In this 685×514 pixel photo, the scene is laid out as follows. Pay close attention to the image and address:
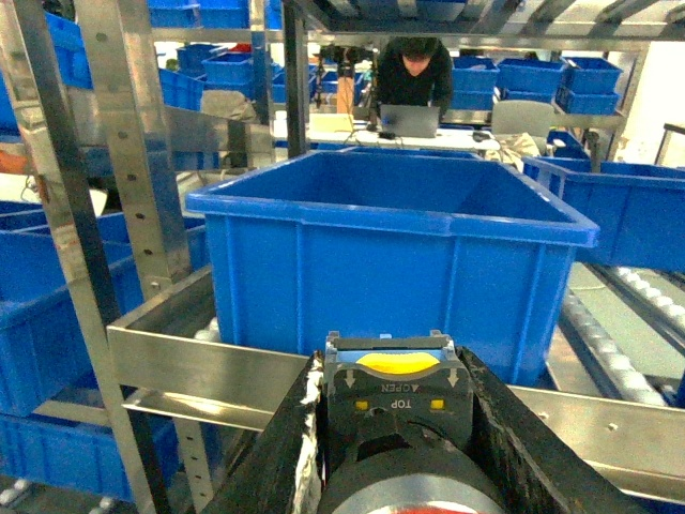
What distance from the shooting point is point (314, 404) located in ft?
0.238

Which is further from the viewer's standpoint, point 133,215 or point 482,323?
point 133,215

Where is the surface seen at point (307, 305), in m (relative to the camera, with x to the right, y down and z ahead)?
(-0.044, 0.037, 0.409)

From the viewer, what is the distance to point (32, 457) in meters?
0.985

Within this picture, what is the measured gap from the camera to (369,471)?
0.068 metres

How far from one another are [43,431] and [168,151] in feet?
2.582

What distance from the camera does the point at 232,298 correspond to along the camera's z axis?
0.422 m

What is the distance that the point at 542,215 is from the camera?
0.427 metres

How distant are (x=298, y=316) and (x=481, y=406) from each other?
348 millimetres

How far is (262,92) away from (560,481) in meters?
1.091

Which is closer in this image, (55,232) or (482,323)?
(482,323)

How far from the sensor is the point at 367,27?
3.218 feet

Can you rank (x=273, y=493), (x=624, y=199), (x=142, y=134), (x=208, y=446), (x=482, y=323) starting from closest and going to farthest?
(x=273, y=493)
(x=482, y=323)
(x=142, y=134)
(x=208, y=446)
(x=624, y=199)

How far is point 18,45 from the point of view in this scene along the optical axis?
1.465 feet

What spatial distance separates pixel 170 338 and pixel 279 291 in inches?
6.22

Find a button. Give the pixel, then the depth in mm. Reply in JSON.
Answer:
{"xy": [398, 364], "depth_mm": 84}

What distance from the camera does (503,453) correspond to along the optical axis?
70 millimetres

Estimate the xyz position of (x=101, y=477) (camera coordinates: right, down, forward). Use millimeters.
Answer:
(-576, 481, 971)
